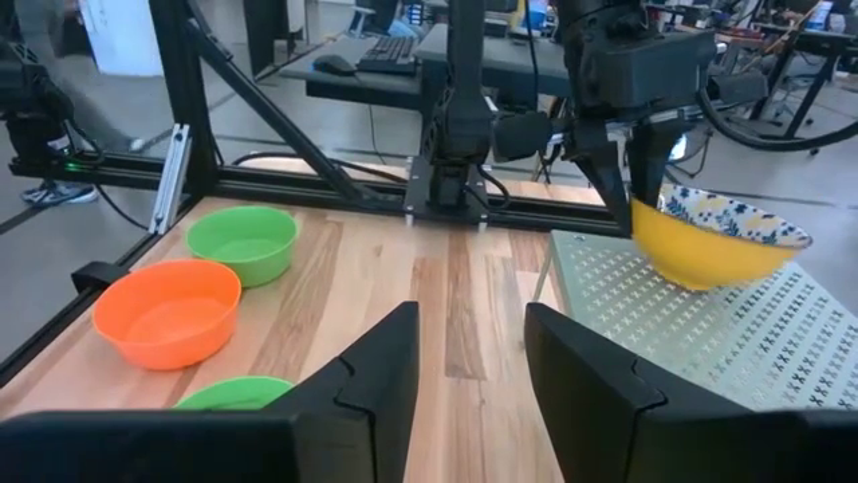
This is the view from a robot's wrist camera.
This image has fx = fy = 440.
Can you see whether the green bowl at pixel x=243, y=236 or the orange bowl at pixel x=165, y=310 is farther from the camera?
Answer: The green bowl.
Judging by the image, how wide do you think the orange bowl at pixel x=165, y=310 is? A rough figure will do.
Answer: About 12 cm.
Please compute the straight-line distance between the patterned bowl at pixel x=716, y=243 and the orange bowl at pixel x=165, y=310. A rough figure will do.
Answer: About 49 cm.
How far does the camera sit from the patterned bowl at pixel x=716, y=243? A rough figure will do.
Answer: About 29 cm.
